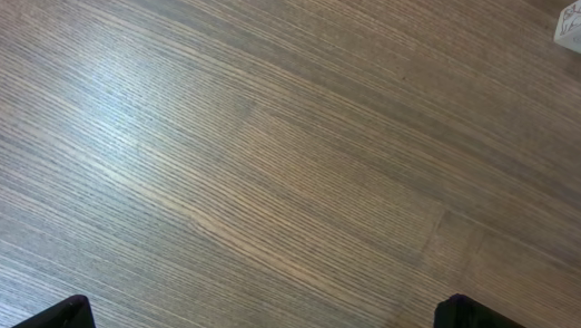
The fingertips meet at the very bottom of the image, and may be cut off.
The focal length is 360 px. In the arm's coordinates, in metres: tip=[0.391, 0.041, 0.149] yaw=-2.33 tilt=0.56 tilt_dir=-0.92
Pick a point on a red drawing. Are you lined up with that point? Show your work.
Red drawing: pixel (575, 15)
Where the gripper would land: (247, 256)
Error right in the image ≈ 0.248 m
Error up in the image ≈ 0.183 m
Image right, in the arm's axes = (cos(yaw), sin(yaw)) = (cos(-2.33), sin(-2.33)) = (-0.688, -0.725)
Image up, in the arm's axes = (-sin(yaw), cos(yaw)) = (0.725, -0.688)
Move = error right × image right + error up × image up = 0.248 × (-0.688, -0.725) + 0.183 × (0.725, -0.688) = (-0.038, -0.306) m
New position = tip + move = (0.391, 0.041) + (-0.038, -0.306) = (0.353, -0.265) m
Distance to move = √((-0.038)² + (-0.306)²) = 0.308 m
Lined up (within 0.02 m)? 0.308 ≥ 0.02, so no
